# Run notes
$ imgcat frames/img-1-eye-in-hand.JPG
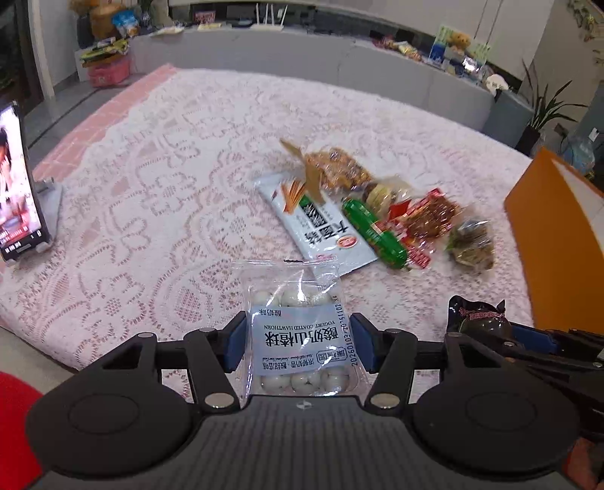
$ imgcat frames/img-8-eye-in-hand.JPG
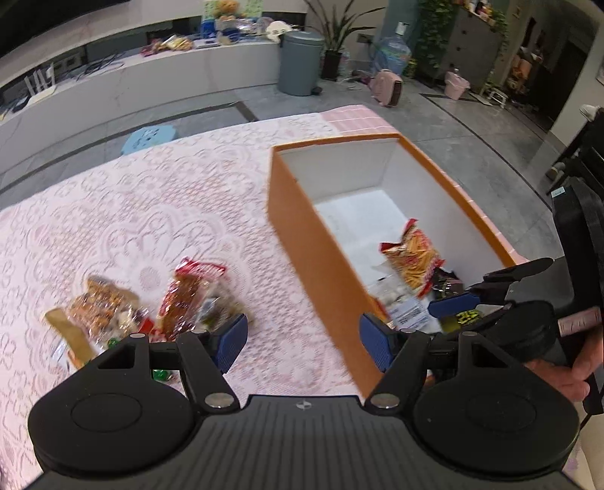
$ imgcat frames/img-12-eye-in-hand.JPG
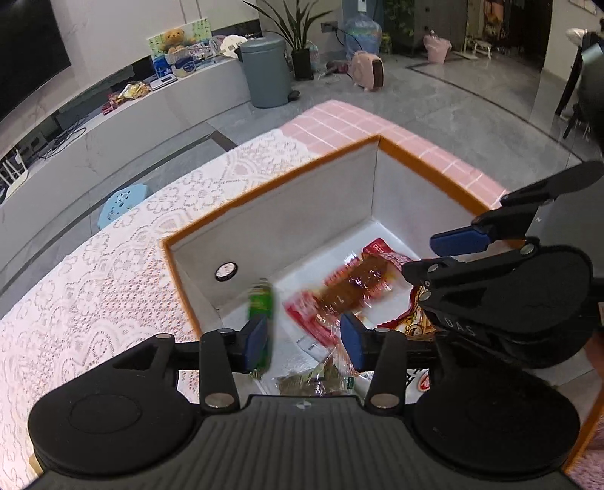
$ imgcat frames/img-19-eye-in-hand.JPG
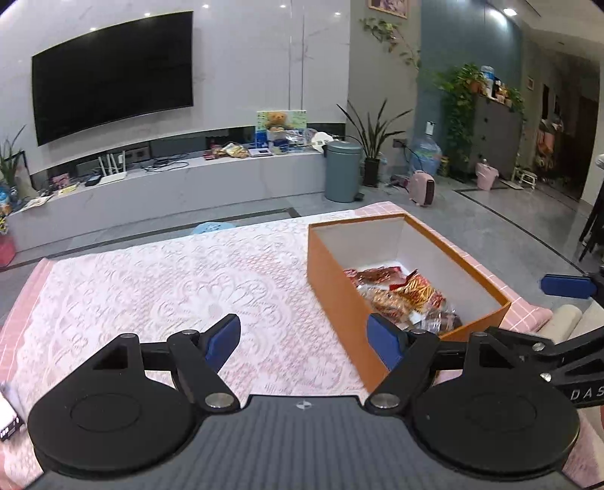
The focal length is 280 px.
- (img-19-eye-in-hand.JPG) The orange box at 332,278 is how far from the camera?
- 404 mm
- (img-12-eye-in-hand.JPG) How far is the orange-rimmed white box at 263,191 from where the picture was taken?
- 207 mm
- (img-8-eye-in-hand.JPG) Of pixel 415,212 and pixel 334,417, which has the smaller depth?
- pixel 334,417
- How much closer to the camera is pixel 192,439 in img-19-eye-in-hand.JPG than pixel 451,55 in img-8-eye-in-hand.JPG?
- 1817 mm
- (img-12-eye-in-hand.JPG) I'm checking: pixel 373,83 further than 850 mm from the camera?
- yes
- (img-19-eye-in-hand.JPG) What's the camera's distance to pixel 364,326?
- 318 mm
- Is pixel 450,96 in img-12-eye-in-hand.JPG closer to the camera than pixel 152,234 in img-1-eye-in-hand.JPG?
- no
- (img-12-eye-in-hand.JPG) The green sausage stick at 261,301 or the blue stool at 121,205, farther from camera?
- the blue stool
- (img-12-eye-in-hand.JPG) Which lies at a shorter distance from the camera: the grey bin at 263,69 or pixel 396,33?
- the grey bin at 263,69
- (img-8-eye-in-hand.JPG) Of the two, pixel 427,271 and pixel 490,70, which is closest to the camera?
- pixel 427,271
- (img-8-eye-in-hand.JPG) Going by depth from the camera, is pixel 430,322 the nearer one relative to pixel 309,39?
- yes
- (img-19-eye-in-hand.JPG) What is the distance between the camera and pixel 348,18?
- 1589 mm
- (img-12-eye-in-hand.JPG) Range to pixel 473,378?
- 60 mm
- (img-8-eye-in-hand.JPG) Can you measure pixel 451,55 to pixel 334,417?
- 2937 mm
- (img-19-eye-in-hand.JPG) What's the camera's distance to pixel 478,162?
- 2376 mm
